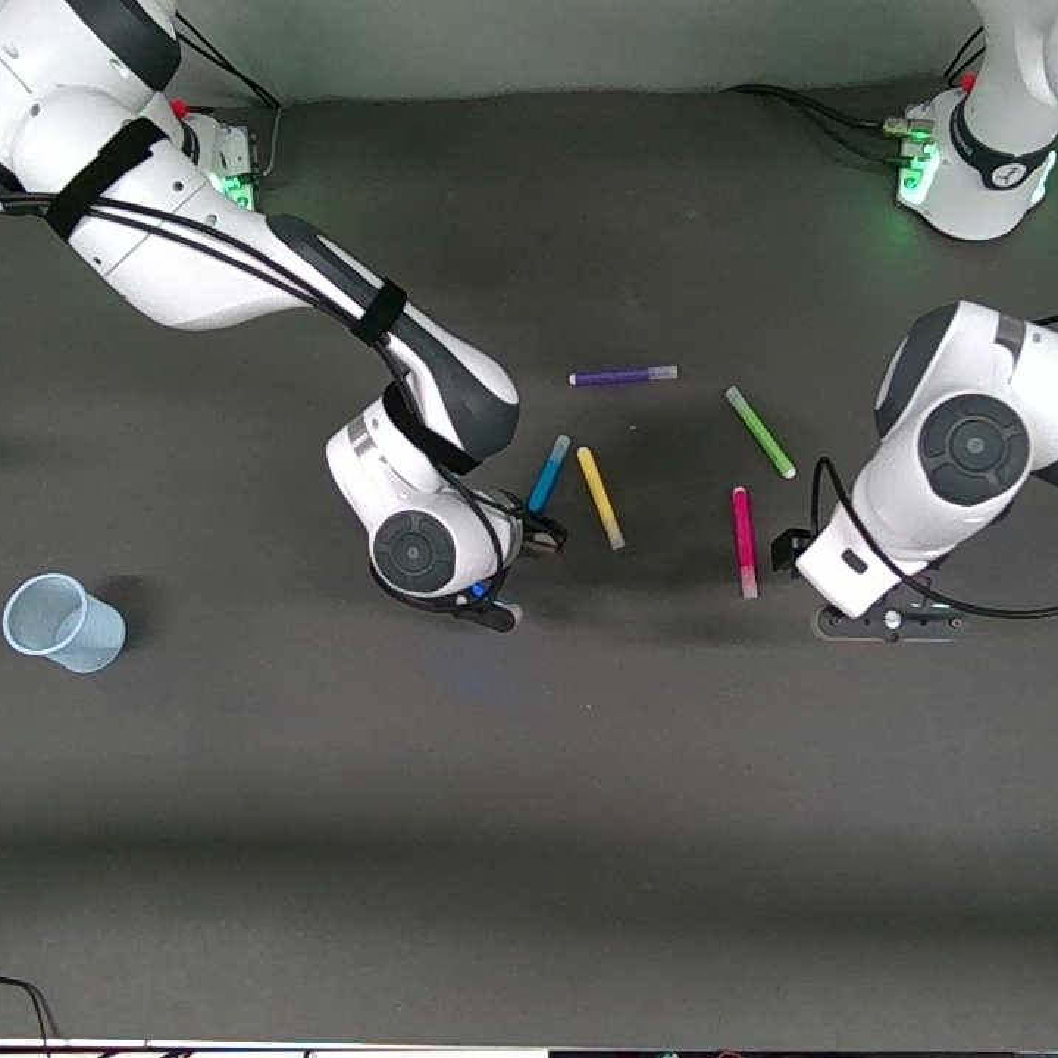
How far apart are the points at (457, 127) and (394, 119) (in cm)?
9.4
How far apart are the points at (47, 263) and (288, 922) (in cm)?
90.8
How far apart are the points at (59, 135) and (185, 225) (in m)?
0.093
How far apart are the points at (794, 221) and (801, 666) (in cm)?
58.6
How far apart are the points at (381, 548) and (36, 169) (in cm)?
35.5
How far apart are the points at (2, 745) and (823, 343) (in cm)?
105.6
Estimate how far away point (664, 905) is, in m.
0.971
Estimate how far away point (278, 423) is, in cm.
117.9
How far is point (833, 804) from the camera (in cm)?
99.5
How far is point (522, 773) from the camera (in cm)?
102.0
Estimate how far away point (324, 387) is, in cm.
119.4
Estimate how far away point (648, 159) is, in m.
1.282
